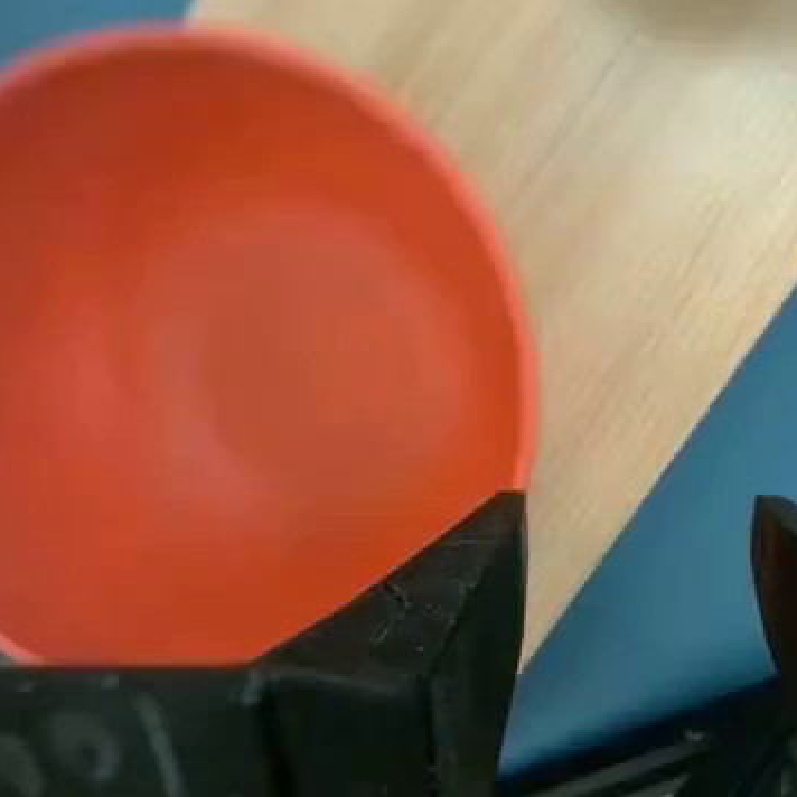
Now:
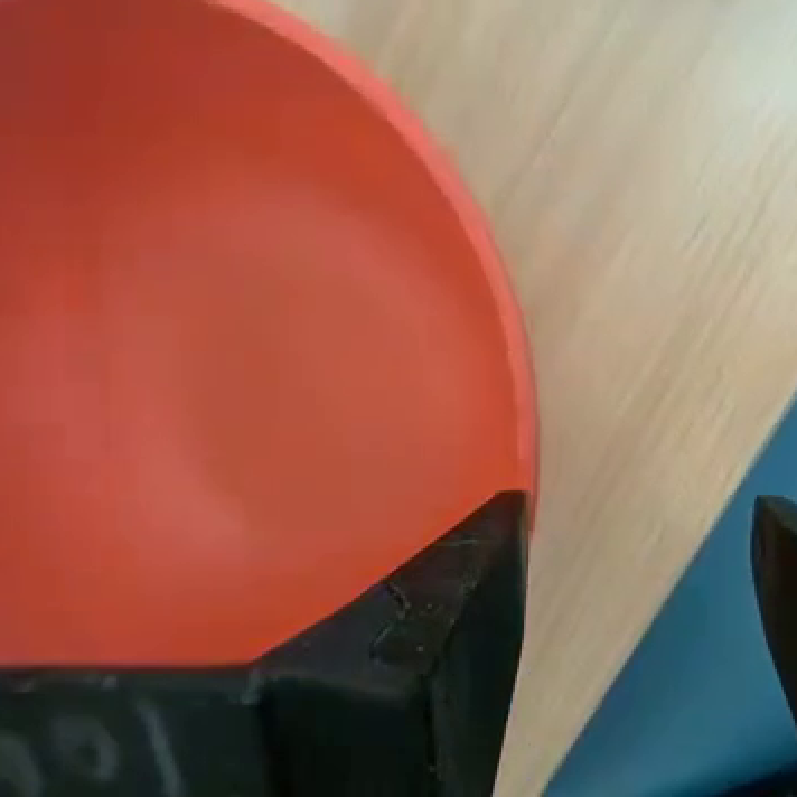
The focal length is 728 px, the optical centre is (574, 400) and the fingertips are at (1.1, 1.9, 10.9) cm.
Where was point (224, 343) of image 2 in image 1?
[244, 330]
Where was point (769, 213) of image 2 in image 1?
[700, 260]
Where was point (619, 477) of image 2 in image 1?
[570, 458]
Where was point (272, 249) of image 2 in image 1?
[296, 255]
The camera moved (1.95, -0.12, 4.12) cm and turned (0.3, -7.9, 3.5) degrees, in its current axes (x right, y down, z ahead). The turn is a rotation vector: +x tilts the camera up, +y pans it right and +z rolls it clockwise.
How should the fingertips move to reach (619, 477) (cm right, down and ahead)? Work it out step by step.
Same point in image 1: (570, 458)
Lens distortion: small
Corrected for the turn = (570, 458) rotated by (-0.3, 7.9, -3.5) degrees = (675, 459)
Shift in x = 675 − 619 = 56 px
Pixels from centre = 675 − 574 = 101 px
Depth = (focal length × move right − pixels from centre × move ahead) ÷ shift = (728 × 1.95 − 101 × 4.12) ÷ 56 = (1419.6 − 416.12) ÷ 56 = 1003.48 ÷ 56 = 17.9 cm
Right of the camera = (x − centre x) × depth ÷ focal length = (619 − 574) × 17.9 ÷ 728 = 1.1 cm
Down from the camera = (y − centre y) × depth ÷ focal length = (477 − 400) × 17.9 ÷ 728 = 1.9 cm
Offset = (right, down, depth) − fingertips = (1.1, 1.9, 17.9) − (1.1, 1.9, 10.9) = (0.0, 0.0, 7.0) cm
Between the fingers? no
